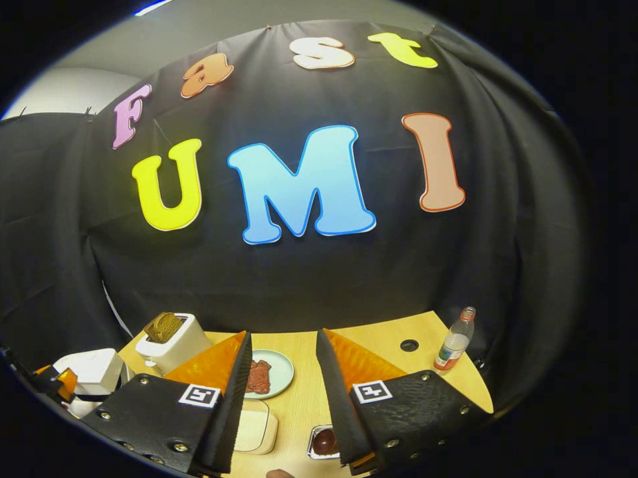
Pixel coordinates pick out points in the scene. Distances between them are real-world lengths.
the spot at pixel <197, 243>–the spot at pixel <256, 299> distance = 25.5 centimeters
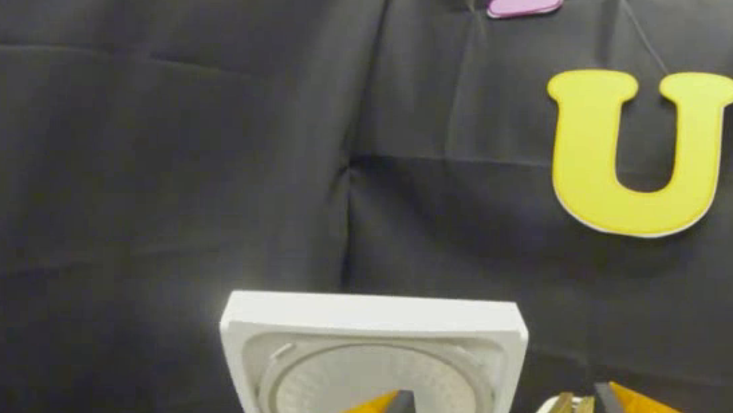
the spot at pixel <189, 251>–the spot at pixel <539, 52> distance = 86.3 centimeters
